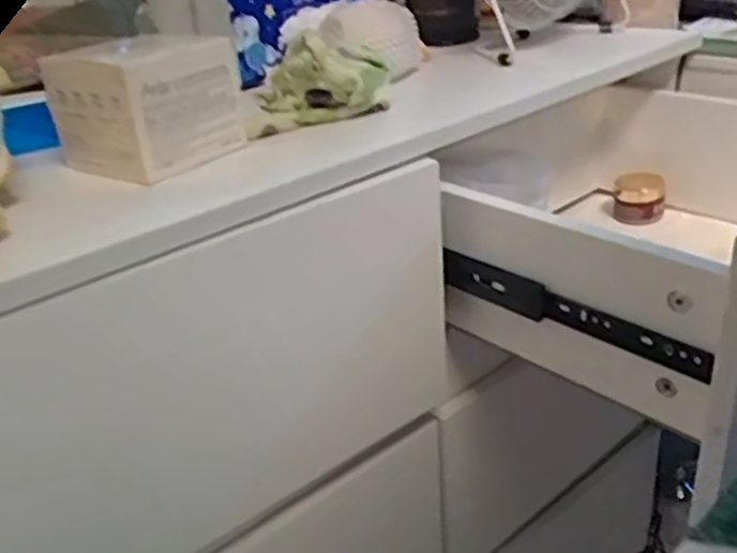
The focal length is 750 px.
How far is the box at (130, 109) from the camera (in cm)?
52.0
